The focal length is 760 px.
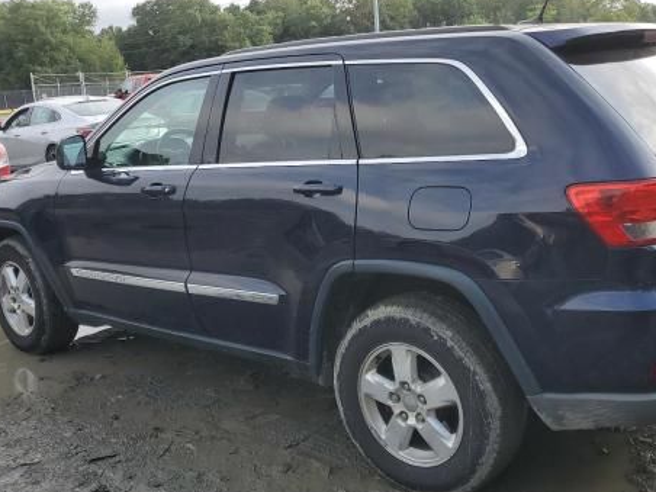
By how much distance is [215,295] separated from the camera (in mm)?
3683

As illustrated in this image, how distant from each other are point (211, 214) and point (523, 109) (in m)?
1.63

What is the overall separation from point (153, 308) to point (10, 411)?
101cm

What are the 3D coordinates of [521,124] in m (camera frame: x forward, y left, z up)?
(2.67, -0.70, 0.44)

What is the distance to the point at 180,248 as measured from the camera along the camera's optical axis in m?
3.85

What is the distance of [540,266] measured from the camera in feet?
8.42

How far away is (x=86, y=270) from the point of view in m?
4.47

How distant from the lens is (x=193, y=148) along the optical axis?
12.6ft

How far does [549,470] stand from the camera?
317cm

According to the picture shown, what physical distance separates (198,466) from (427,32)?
7.11ft

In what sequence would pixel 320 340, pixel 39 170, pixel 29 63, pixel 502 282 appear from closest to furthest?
pixel 502 282, pixel 320 340, pixel 39 170, pixel 29 63

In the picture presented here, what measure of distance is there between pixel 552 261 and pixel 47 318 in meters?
3.53

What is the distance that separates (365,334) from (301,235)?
0.52 m

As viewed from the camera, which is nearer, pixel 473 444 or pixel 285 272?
pixel 473 444

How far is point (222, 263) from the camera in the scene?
3.64 meters

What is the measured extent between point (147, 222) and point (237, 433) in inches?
46.5

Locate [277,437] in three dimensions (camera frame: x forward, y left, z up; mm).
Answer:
(3698, 240, -927)

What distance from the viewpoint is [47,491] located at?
3404 mm

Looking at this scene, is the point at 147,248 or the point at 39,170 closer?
the point at 147,248

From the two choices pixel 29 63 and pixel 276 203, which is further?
pixel 29 63

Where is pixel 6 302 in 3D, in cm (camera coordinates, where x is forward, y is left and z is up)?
(525, 216, -38)

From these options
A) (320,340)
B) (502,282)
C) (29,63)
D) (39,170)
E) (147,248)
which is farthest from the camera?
(29,63)

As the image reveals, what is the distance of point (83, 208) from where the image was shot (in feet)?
14.5
